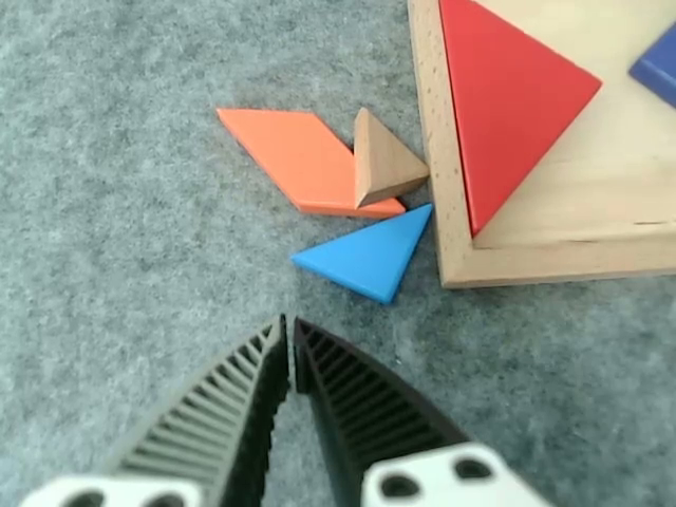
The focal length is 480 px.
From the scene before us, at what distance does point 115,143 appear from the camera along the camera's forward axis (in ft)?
0.580

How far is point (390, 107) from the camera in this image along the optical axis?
0.171 meters

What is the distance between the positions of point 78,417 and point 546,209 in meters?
0.163

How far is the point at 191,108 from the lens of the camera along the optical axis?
0.178 m

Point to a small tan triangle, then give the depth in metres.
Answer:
(381,163), 0.149 metres

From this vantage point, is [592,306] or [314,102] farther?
[314,102]

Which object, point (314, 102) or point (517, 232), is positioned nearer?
point (517, 232)

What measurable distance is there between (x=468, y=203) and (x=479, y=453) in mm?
89

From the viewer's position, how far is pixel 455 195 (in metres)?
0.149

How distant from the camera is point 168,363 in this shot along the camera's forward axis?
15.4cm

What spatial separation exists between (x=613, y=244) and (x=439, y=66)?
0.259ft

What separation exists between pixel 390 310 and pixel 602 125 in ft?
0.310

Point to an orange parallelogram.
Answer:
(298,158)

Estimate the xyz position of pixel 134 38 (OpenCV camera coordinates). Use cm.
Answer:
(-7.9, -8.5, 18.8)

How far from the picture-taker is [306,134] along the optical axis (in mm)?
161

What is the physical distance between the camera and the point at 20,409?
0.154 m

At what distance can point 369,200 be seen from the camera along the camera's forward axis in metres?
0.148

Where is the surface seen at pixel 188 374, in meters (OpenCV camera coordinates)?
(-0.047, 0.038, 0.152)

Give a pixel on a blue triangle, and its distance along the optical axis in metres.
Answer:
(368,254), 0.147 metres
